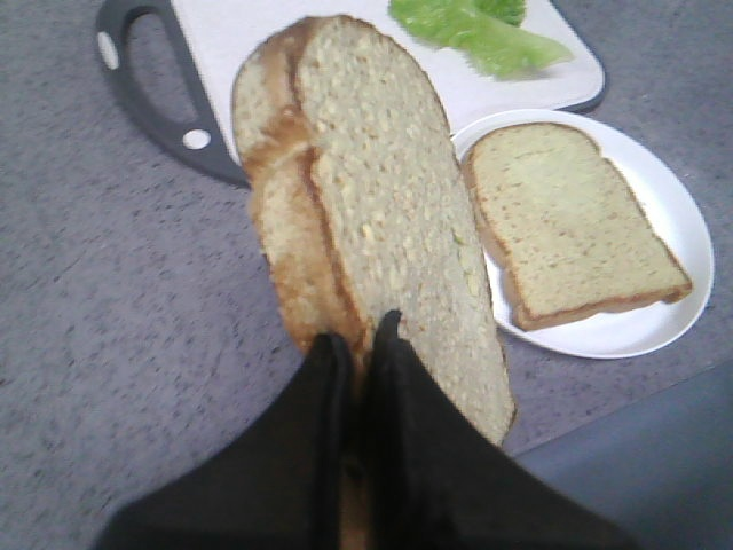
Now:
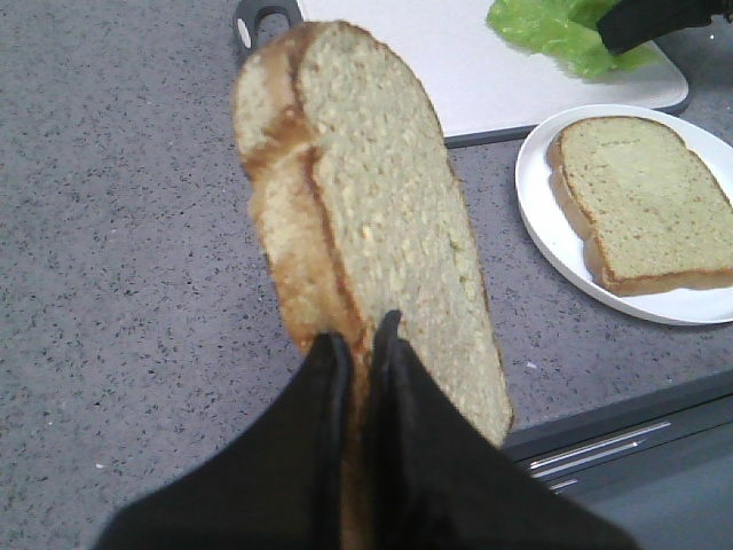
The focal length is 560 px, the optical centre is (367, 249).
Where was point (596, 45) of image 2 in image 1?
[505, 37]
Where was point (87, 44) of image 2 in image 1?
out of view
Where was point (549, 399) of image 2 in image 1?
hidden
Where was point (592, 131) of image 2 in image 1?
[505, 143]
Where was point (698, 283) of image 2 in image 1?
[616, 309]
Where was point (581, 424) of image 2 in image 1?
hidden
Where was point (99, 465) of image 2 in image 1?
out of view
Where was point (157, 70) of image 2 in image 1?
[10, 100]
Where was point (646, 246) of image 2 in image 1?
[562, 276]
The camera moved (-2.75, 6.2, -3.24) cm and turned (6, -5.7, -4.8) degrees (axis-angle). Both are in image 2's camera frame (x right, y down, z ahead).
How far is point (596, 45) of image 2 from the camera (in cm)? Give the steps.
Same point in image 1: (505, 37)
Lens distortion: small
Without the rotation = (505, 37) rotated by (-6, 5.7, 4.8) degrees = (575, 111)
Disparity in y = 111 - 45 = 66 px
Pixels from centre = 111 - 249 = -138 px
Depth = (focal length * move down - pixels from centre * move ahead) / disparity = (560 * 6.2 - (-138) * (-3.24)) / 66 = (3472 - 447.12) / 66 = 3024.88 / 66 = 45.8 cm
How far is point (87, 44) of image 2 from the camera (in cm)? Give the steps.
Same point in image 1: out of view, so can't triangulate
Estimated depth ≈ 44.2 cm
